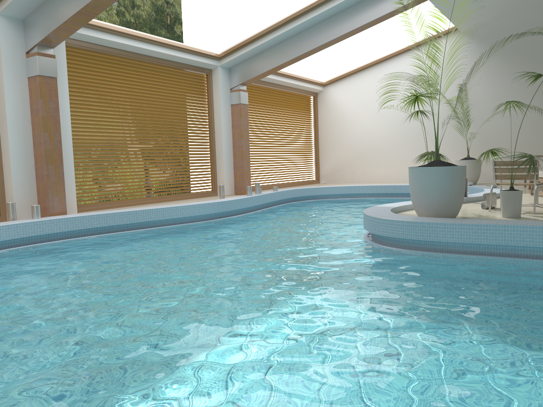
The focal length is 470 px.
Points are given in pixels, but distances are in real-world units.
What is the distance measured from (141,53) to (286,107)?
592cm

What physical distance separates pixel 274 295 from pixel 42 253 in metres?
3.62

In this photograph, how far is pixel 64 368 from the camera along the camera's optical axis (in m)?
2.43

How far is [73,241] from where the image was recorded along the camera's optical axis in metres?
6.72

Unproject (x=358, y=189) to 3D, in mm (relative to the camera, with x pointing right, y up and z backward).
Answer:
(2284, 368, -12316)

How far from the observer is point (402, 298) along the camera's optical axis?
11.2 feet

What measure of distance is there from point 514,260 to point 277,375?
3237mm

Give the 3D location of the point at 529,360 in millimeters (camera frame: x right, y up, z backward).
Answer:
(1271, -775, -2317)

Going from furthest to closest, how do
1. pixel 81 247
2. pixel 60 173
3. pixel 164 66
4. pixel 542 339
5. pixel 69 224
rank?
pixel 164 66
pixel 60 173
pixel 69 224
pixel 81 247
pixel 542 339

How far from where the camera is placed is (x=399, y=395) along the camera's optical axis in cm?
202

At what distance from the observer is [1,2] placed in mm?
6759

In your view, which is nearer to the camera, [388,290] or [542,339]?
[542,339]

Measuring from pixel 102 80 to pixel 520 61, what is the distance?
10371 millimetres

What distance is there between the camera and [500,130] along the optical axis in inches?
499

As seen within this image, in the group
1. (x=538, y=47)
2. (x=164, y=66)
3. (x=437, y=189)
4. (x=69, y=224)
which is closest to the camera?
(x=437, y=189)

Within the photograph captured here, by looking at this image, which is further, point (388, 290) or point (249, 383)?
point (388, 290)

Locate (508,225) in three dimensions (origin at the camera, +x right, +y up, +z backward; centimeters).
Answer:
(230, -21, -456)

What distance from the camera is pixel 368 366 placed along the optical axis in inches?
91.0

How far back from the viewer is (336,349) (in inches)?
100.0

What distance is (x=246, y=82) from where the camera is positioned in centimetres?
1121

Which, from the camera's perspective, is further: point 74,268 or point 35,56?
point 35,56

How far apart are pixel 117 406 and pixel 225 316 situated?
1207 mm

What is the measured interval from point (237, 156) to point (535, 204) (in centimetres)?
698
